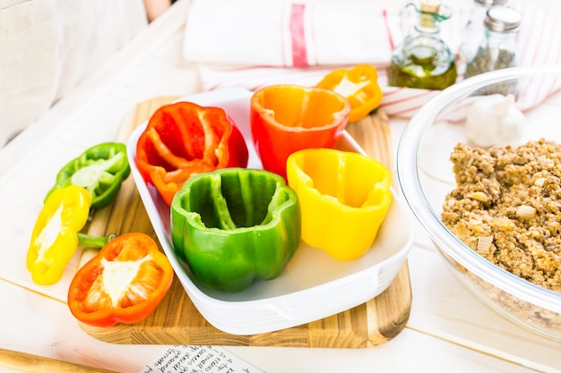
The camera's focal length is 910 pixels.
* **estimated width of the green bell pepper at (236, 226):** 88 millimeters
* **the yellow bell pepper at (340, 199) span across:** 86 millimeters
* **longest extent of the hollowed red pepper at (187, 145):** 87 millimeters
